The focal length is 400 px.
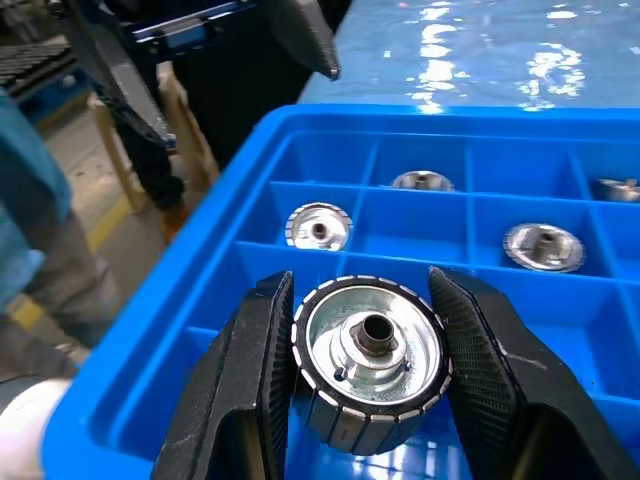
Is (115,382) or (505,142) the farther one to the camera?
(505,142)

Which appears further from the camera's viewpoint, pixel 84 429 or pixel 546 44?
pixel 546 44

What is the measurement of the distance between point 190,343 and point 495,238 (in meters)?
0.15

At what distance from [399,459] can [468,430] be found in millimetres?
85

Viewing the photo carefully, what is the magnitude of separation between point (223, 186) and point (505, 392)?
16.5cm

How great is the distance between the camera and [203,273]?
0.542 feet

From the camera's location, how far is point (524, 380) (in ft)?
0.20

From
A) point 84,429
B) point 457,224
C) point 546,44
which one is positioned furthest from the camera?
point 546,44

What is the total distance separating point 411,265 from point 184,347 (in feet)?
0.32

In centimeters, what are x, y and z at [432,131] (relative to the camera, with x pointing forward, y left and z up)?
(21.9, -6.6, 6.2)

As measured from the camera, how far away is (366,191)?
0.668 feet

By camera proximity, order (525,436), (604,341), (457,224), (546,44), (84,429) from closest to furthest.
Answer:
(525,436)
(84,429)
(604,341)
(457,224)
(546,44)

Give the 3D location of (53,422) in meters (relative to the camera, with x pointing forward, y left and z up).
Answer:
(0.114, 0.077, -0.053)

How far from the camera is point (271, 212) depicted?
0.22 metres

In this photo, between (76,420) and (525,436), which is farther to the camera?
(76,420)

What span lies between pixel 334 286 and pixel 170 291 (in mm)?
81

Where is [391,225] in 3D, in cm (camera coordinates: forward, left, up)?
(21.1, -4.1, 0.9)

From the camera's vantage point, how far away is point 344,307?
91 mm

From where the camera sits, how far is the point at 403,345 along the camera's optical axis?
0.08 metres

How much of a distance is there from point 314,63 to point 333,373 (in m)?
0.12

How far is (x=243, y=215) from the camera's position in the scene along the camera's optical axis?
0.642 ft

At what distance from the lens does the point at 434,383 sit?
7.8cm

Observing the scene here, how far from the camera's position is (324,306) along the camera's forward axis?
0.09m
